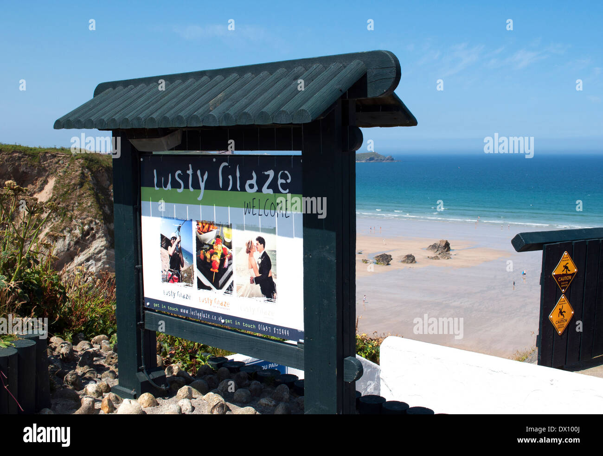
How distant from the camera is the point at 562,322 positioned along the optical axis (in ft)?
19.1

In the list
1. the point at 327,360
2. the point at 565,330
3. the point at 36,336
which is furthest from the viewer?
the point at 565,330

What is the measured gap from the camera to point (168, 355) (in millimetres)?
6609

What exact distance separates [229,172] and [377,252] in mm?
25228

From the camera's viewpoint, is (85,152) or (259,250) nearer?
(259,250)

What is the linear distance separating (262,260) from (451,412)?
282 cm

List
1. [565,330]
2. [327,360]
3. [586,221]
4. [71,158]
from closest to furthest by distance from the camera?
[327,360]
[565,330]
[71,158]
[586,221]

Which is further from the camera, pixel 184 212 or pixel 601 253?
pixel 601 253

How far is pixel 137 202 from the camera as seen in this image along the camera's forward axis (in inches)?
197

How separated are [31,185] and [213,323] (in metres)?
13.2

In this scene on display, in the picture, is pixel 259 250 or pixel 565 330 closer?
pixel 259 250

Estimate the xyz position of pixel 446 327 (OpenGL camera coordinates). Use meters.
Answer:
(4.28, -2.94, -15.50)

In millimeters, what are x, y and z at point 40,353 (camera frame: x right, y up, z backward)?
(-2240, -1079, -4508)

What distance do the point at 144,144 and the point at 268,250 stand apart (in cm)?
169

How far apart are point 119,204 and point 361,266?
20.5 meters

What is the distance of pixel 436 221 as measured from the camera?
45.3m

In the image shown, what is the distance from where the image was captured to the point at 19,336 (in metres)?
4.55

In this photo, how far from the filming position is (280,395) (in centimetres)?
527

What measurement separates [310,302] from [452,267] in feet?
71.3

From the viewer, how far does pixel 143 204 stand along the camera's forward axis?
5.00 m

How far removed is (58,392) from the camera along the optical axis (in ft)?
16.2

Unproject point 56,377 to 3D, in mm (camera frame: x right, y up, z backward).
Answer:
(-2456, -1501, -5262)

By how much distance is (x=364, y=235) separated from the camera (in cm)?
3656
